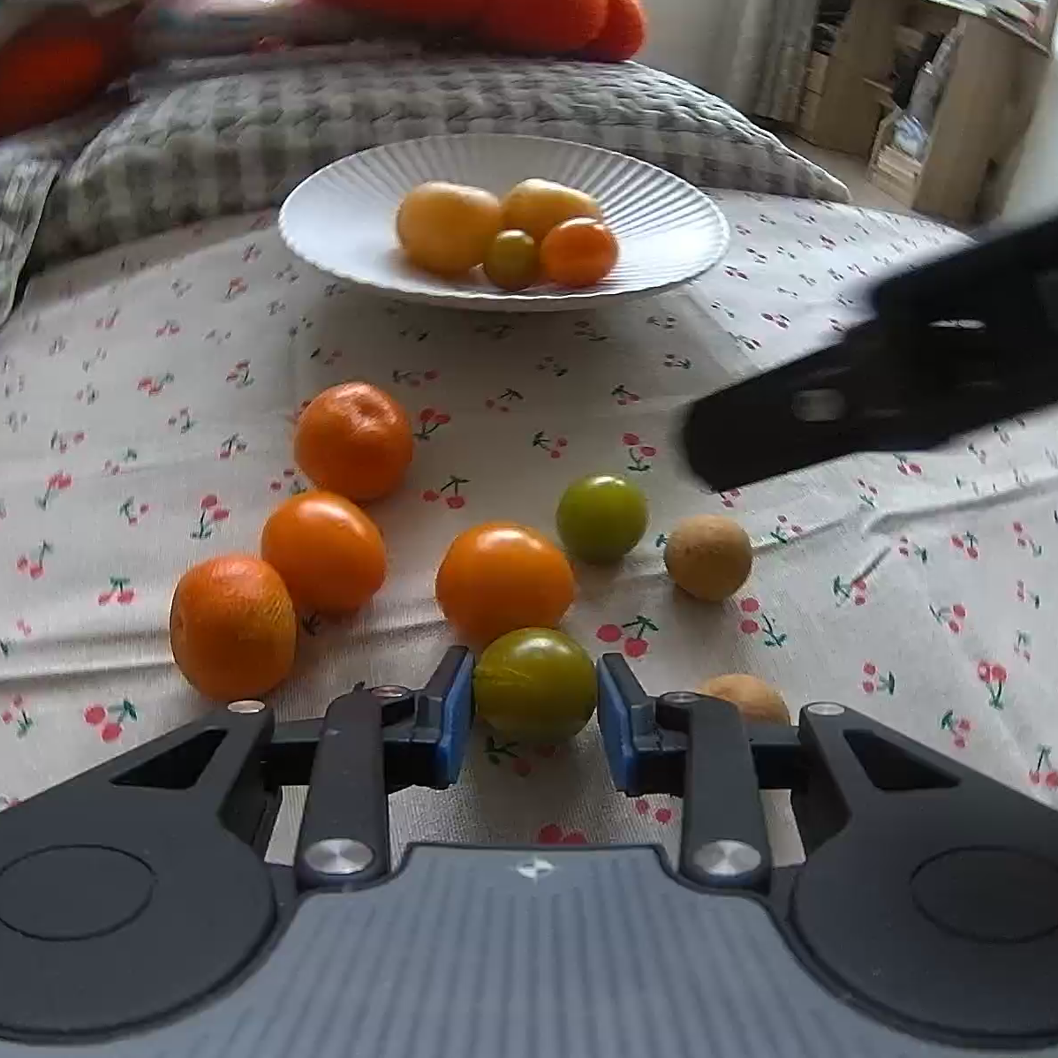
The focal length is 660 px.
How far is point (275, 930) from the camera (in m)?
0.05
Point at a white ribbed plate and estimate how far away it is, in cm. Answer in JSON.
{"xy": [340, 218], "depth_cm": 29.1}
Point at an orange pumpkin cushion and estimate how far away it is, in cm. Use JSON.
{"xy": [546, 3], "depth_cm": 41.1}
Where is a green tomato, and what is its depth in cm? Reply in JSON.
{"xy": [600, 510], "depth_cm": 19.1}
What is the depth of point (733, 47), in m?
1.83
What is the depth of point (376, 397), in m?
0.20
